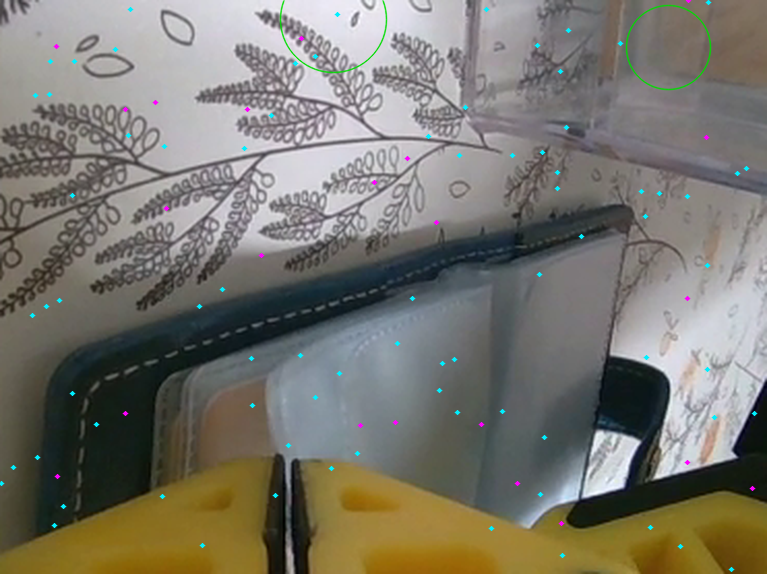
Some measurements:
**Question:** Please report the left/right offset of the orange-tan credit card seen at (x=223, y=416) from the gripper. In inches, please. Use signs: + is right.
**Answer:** -0.3

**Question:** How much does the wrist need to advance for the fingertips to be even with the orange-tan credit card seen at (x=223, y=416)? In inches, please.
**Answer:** 0.3

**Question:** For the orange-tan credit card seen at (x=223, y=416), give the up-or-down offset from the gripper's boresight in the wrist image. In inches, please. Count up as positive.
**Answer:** +0.2

